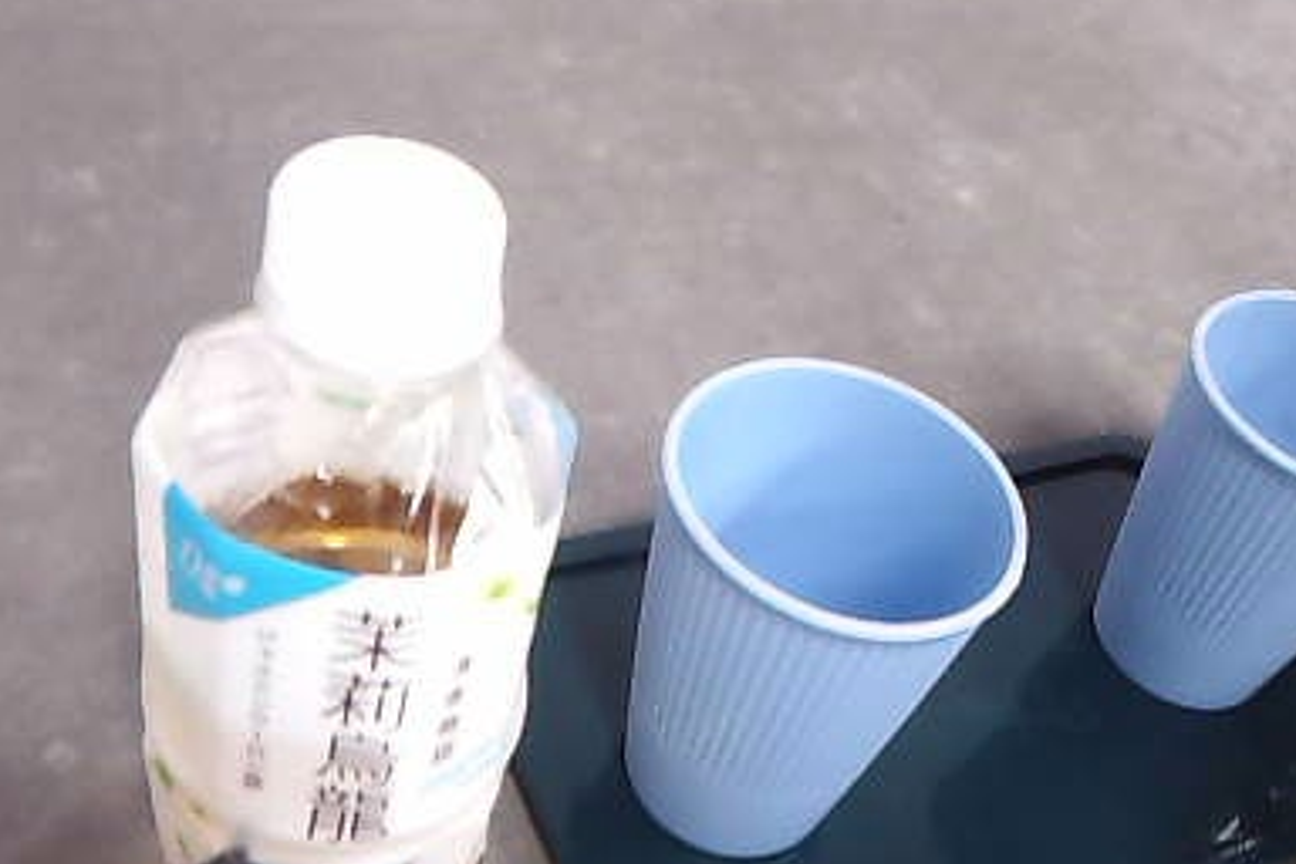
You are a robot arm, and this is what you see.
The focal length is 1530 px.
In this image, is the white cap at (383, 227) narrower than 45 mm? Reply YES or NO.
Answer: YES
Using depth, how far is the bottle at (345, 450) from the white cap at (383, 227), in mm? Reply in plain English.
Answer: Straight-line distance, the bottle at (345, 450) to the white cap at (383, 227): 32 mm.
What depth would a depth sensor at the camera report for the bottle at (345, 450), in mm? Reply in plain English.
Answer: From the lens, the bottle at (345, 450) is about 211 mm away.
